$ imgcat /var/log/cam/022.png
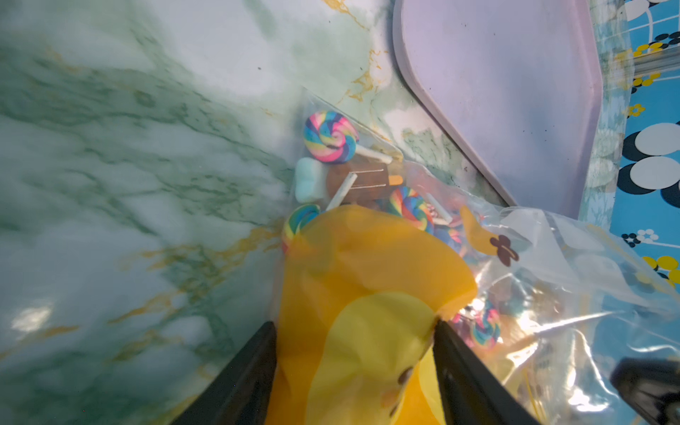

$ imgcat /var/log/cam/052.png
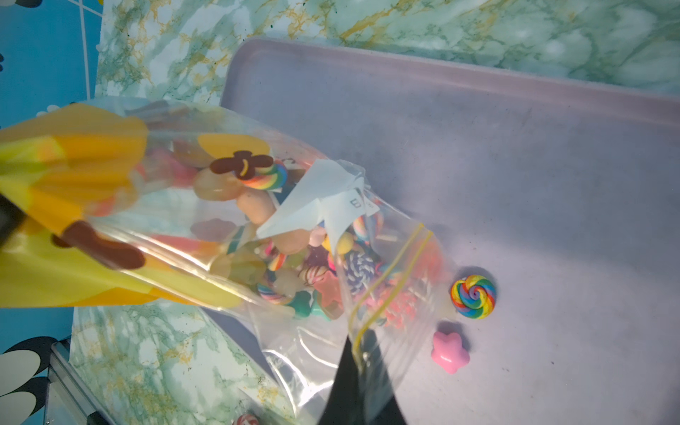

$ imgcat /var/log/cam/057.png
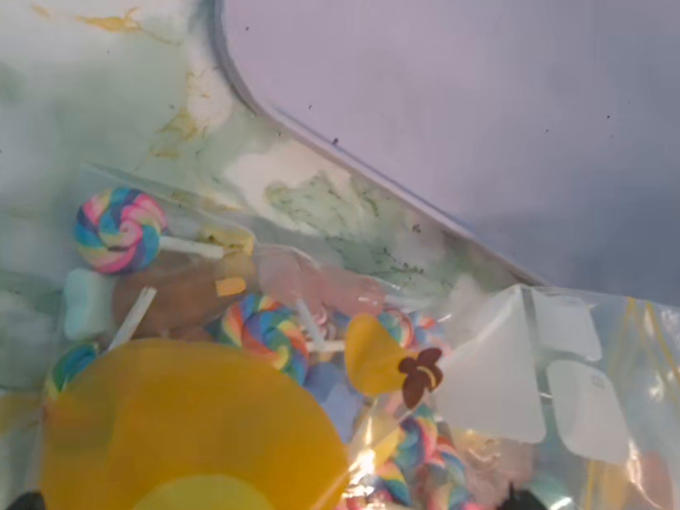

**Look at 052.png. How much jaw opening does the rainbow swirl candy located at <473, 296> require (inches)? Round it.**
That'd be about 1 inch.

